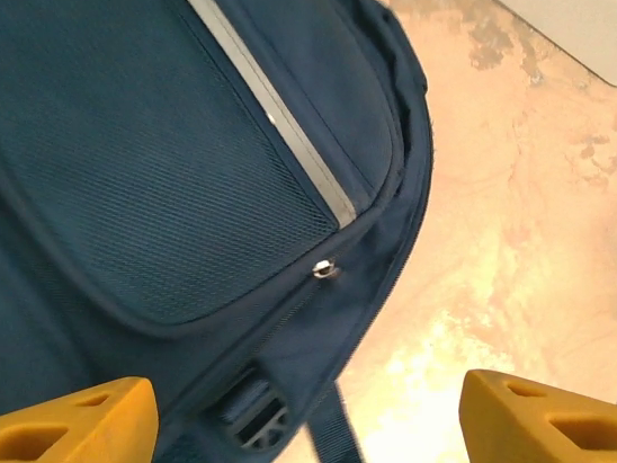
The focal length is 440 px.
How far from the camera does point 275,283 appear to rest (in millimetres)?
173

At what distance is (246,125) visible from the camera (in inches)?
7.19

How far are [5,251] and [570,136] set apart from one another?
1.331 feet

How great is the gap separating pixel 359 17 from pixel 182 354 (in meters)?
0.212

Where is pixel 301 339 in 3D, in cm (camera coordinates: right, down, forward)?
(-0.4, 5.2, 21.3)

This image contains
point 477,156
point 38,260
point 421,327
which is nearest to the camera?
point 38,260

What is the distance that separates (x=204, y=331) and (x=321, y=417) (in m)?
0.113

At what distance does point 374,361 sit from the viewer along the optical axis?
0.869 feet

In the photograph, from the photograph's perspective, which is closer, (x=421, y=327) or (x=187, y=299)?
(x=187, y=299)

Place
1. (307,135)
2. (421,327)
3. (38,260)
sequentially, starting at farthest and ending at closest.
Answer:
(421,327) > (307,135) > (38,260)

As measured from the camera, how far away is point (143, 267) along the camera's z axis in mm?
154

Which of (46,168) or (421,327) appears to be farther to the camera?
(421,327)

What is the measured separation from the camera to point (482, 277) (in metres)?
0.304

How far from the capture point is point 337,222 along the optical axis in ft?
0.602

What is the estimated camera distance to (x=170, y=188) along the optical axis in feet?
0.542

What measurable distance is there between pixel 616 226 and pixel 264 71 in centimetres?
31.6

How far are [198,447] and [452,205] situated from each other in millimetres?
229

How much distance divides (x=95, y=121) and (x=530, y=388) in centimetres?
16.5

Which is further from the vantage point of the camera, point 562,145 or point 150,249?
point 562,145

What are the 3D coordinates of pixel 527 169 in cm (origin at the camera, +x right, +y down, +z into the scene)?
(17.3, -4.9, 34.8)

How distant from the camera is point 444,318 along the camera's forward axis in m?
0.286

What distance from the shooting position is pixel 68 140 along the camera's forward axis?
0.160m

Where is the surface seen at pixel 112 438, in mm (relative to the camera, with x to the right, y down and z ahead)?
(-34, 36, 75)
